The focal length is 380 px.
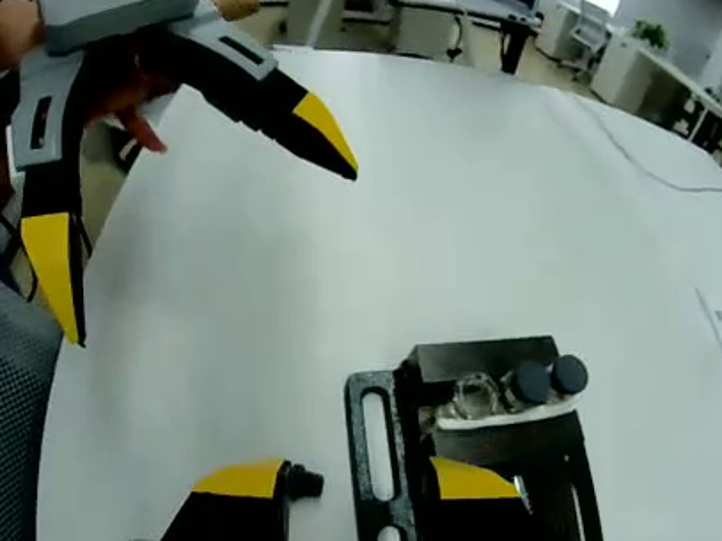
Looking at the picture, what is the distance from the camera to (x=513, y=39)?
2.251ft

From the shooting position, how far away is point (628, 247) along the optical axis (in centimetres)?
31.3

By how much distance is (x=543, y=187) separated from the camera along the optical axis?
0.35 m

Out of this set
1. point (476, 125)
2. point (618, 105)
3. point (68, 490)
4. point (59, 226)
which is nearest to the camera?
point (59, 226)

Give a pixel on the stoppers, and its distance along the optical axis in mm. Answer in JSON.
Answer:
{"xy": [536, 380], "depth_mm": 142}

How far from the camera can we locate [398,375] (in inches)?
7.51

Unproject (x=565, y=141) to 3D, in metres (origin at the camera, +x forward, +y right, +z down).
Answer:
(0.431, 0.274, -0.175)

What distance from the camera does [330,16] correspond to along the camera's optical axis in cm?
216.6

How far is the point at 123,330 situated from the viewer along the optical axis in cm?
19.7

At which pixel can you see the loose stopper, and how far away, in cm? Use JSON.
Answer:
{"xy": [304, 485], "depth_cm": 15.1}

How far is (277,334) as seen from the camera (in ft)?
0.69

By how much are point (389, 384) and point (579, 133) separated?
0.48 metres

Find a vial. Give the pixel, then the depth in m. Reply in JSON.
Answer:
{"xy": [481, 398], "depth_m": 0.151}

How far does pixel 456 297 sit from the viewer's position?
245mm

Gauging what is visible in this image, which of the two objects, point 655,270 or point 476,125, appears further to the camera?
point 476,125

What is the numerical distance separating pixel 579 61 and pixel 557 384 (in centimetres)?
468.0

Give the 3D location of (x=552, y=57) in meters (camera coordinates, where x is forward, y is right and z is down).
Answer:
(3.485, 2.253, -2.503)

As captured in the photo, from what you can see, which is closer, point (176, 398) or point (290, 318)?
point (176, 398)

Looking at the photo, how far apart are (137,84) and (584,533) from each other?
0.35 metres

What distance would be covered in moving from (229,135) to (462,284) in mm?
254
